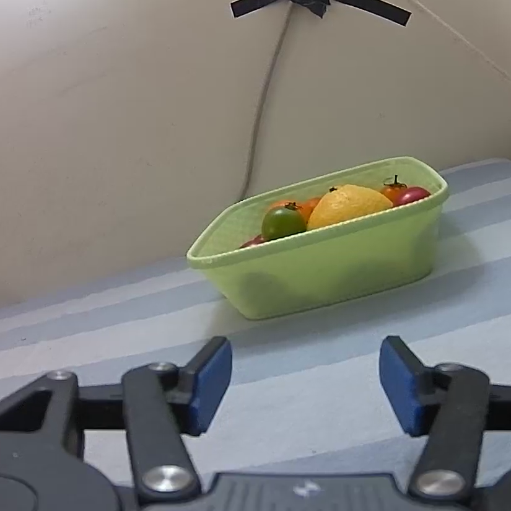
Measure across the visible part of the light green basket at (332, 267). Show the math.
Physical size ≈ 15.4 cm
Edges: (203, 274), (442, 208)
Size in the image = √((442 − 203)² + (274 − 208)²) = 248 px
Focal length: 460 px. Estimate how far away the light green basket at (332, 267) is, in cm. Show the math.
Distance = focal length × physical size ÷ size in the image = 460 × 15.4 ÷ 248 = 28.6 cm
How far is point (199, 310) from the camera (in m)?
0.35
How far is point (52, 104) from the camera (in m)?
0.50
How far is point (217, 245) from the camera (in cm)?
35.7
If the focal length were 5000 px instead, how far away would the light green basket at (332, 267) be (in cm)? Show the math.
Distance = focal length × physical size ÷ size in the image = 5000 × 15.4 ÷ 248 = 310.5 cm
